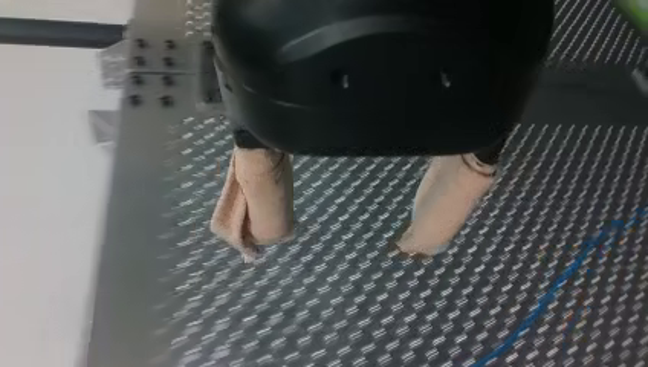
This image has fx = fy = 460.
### In this photo, does the spot at pixel (616, 196) lie less than 30 centimetres from the point the shot was taken from?
No

### In this photo, does the spot at pixel (540, 101) lie less than 40 centimetres from the point the shot was taken from?
No

### In this photo, does the spot at pixel (213, 71) lie less than 120 centimetres from the point the shot was taken from?
Yes

### In this photo, does the spot at pixel (361, 346) lie less than 20 centimetres from the point the shot was taken from?
No

### In this photo, does the spot at pixel (297, 268) lie less than 20 centimetres from the point the shot was taken from?
No

### In this photo, does the spot at pixel (323, 207) lie less than 90 centimetres from the point the shot was taken from?
Yes

### Tell me the distance from the viewpoint to the spot at pixel (601, 58). Report lengths in cm. A rough figure will do. Don't use digits.
Sixty-nine centimetres

